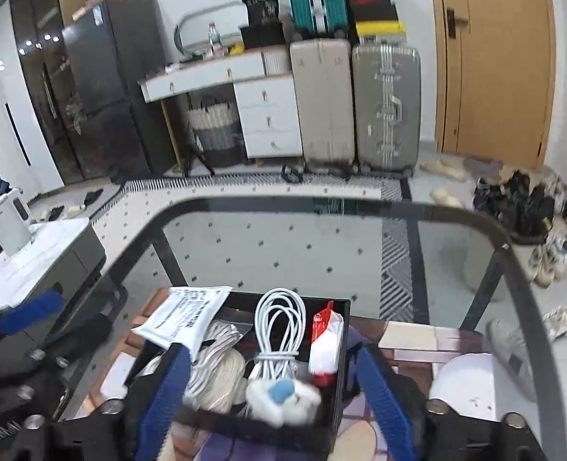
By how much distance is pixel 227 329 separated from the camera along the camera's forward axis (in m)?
0.249

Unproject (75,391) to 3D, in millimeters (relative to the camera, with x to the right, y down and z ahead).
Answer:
(-256, 185, 250)

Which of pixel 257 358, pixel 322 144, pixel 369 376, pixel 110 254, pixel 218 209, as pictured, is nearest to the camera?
pixel 369 376

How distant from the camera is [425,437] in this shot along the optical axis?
0.056m

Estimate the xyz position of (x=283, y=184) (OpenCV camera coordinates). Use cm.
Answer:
(0.2, -24.9, 157.5)

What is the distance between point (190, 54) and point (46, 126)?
1554mm

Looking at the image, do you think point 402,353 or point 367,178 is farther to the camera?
point 367,178

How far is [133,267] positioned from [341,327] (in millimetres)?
413

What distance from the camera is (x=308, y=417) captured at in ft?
0.533

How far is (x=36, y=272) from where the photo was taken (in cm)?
64.4

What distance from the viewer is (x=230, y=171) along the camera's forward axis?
5.989ft

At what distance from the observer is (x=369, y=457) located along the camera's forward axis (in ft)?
0.597

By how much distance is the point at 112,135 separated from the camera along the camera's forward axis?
5.930 ft

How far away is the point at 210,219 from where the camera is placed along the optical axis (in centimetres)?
56.5

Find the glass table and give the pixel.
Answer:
(499, 279)

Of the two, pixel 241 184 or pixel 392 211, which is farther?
pixel 241 184

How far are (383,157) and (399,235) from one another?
114.0cm

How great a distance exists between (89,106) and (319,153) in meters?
1.701
